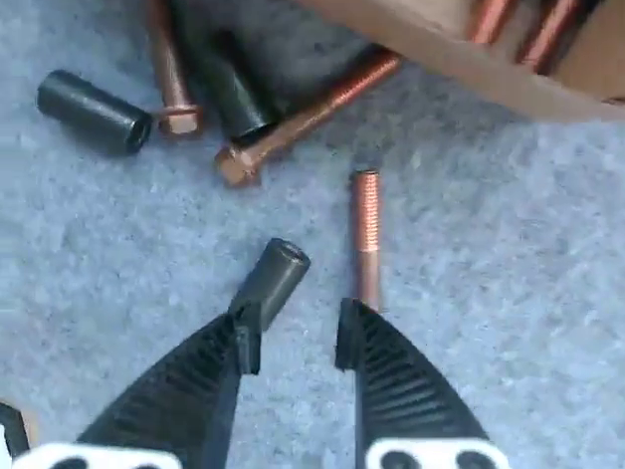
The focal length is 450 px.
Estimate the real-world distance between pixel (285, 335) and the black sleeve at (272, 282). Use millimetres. 30
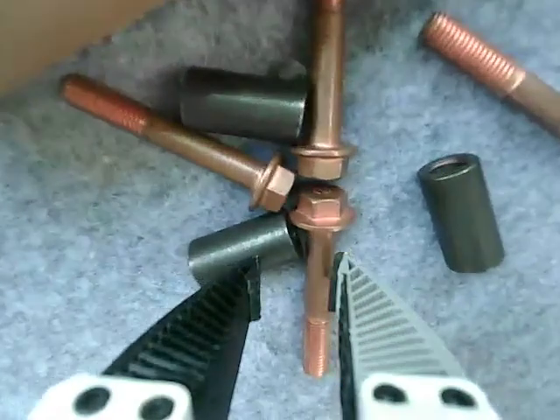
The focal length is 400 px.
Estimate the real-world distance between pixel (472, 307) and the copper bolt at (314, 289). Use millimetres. 59
